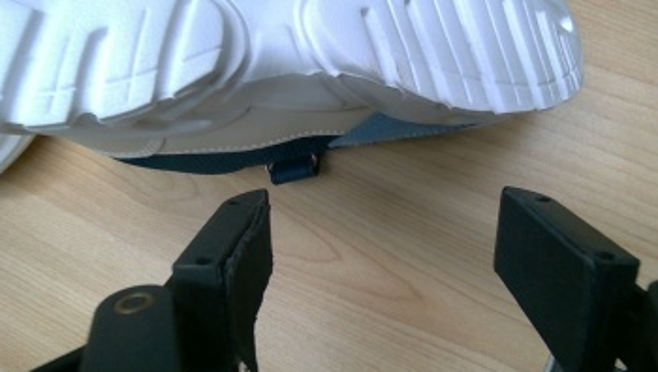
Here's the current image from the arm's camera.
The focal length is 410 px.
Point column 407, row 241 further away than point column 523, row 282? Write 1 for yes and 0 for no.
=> 1
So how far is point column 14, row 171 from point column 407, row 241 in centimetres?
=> 20.6
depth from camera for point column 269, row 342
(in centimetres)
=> 18.7
